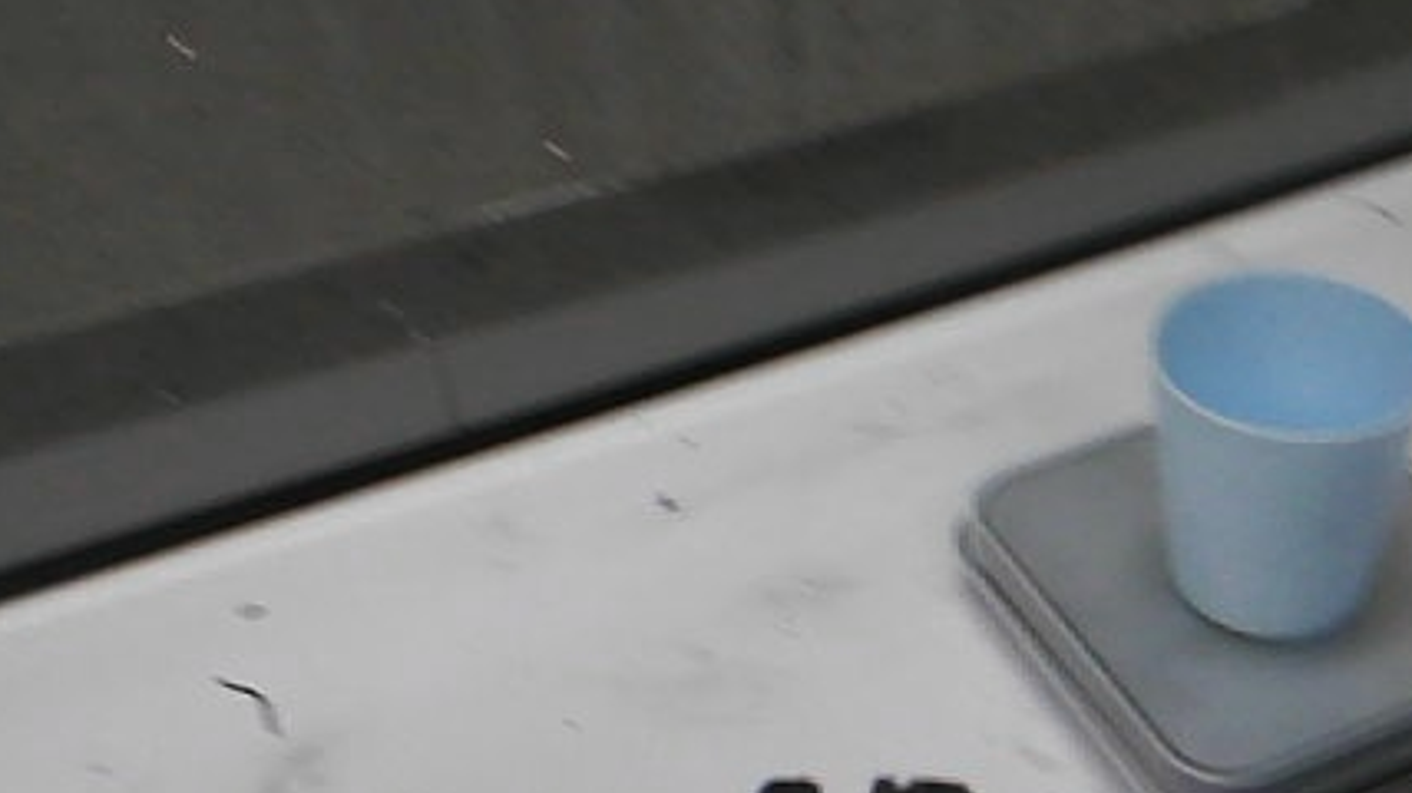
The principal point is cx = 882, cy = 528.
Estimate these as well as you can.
**Question:** Give three numbers, x, y, z, in cm: the position of the cup relative to the camera, with axes x forward, y right, z down.
**Answer:** [47.3, 12.0, -4.4]

